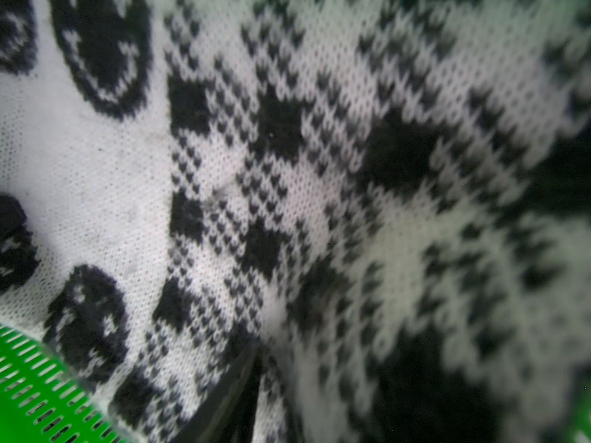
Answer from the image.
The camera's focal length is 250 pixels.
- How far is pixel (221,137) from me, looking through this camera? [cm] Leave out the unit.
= 8.2
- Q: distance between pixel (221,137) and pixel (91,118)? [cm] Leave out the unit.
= 6.1
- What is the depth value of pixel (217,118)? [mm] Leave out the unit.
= 81
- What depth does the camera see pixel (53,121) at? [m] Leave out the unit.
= 0.108
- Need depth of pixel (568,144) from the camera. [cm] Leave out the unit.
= 4.6
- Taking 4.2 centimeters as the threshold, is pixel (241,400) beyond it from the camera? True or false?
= true
